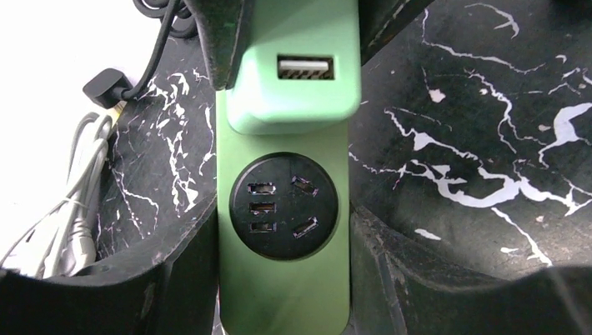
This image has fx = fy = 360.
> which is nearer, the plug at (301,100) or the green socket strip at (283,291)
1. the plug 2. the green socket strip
1
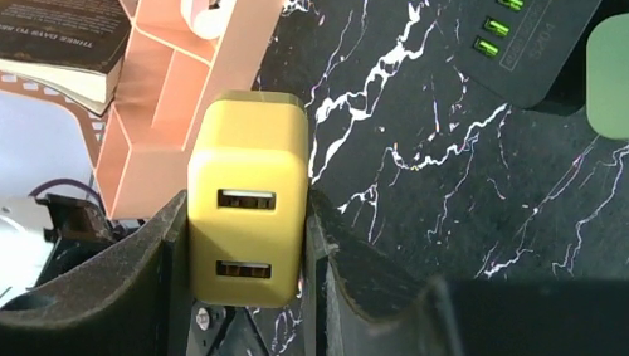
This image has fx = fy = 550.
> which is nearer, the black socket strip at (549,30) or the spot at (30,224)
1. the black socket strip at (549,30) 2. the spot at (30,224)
1
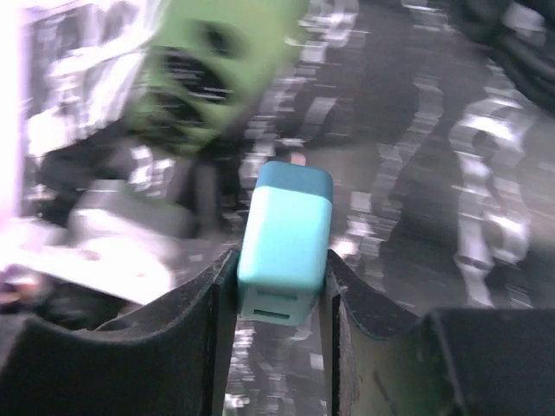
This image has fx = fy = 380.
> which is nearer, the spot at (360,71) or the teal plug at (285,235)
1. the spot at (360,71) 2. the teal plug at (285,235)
2
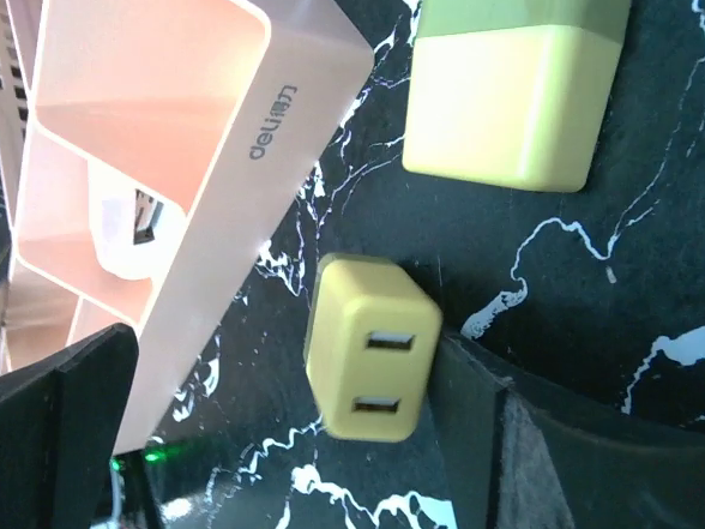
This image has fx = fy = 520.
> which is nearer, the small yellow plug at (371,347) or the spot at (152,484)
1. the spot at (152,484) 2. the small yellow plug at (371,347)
2
